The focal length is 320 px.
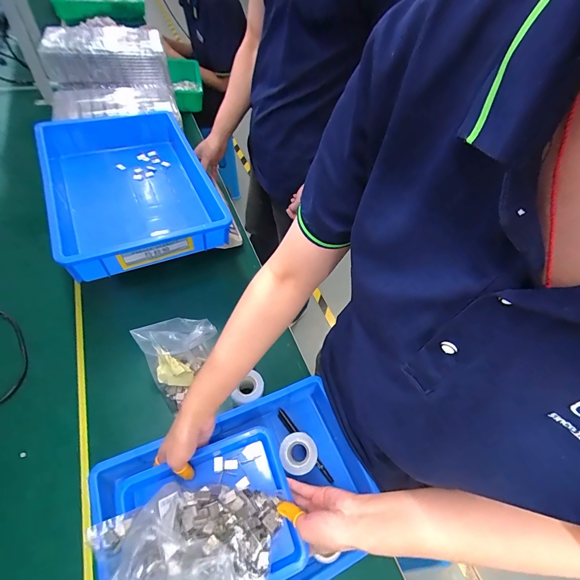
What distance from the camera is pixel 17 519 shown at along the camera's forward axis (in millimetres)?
461

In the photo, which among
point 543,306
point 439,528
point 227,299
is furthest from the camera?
point 227,299

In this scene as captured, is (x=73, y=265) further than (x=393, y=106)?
Yes

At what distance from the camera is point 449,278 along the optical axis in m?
0.206

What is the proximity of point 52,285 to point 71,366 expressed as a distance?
0.654 ft

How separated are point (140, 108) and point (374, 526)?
1033 mm

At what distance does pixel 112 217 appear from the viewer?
0.671m

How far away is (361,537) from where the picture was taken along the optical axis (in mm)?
341

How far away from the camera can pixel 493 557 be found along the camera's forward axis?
292 millimetres

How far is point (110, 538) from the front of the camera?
384 mm

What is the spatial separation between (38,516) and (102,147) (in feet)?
2.503

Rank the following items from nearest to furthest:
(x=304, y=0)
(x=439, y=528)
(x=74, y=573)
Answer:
(x=439, y=528) → (x=74, y=573) → (x=304, y=0)

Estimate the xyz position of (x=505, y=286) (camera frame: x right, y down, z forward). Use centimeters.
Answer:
(11.9, -0.2, 17.5)

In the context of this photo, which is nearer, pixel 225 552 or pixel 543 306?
pixel 543 306

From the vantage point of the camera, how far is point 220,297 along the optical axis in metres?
0.796

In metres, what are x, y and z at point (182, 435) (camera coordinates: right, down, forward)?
(-0.137, 0.185, 0.406)

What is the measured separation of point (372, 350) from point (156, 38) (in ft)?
4.076

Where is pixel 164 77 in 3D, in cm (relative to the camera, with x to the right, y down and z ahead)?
(-36.4, -61.7, 92.3)

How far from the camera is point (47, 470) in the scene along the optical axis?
0.496 meters

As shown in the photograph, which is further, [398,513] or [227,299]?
[227,299]

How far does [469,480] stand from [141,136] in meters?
0.938

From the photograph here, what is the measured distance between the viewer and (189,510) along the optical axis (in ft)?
1.326

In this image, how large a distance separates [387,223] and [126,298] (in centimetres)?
60.6
